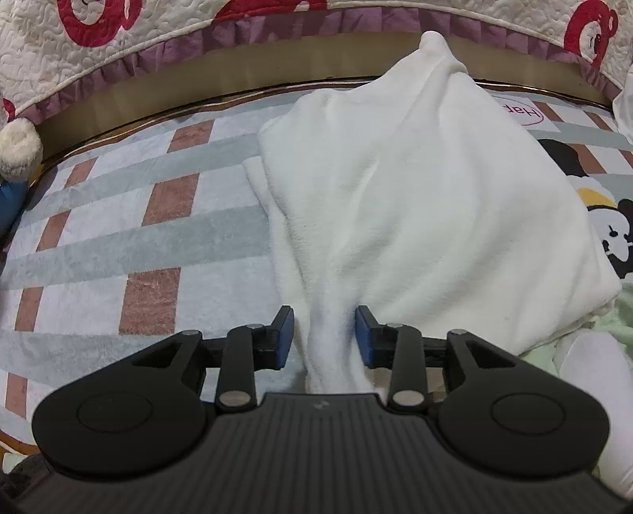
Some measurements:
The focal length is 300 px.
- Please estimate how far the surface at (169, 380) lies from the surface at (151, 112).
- 0.559 meters.
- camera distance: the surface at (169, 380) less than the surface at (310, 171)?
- Yes.
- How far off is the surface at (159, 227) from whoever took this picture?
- 0.293 meters.
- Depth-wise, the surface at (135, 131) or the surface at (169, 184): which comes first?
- The surface at (169, 184).
